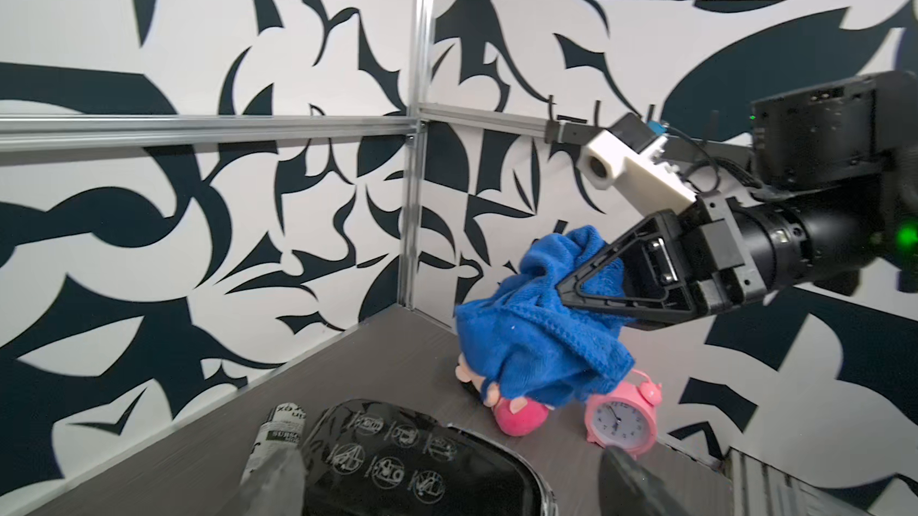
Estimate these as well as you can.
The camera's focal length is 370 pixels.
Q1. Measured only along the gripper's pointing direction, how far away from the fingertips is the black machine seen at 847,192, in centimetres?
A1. Estimated 16.2 centimetres.

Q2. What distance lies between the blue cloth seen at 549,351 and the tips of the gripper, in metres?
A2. roughly 0.130 metres

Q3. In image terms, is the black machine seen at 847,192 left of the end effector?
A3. no

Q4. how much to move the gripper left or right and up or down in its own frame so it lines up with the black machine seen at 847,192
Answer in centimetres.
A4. Move 25.6 centimetres to the right and 2.1 centimetres up.

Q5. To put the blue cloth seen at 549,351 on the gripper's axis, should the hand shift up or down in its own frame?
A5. In the gripper's frame, pointing straight at the blue cloth seen at 549,351 requires the gripper to move down.

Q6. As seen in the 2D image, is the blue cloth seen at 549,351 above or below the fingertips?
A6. In the 2D image, the blue cloth seen at 549,351 is above the fingertips.

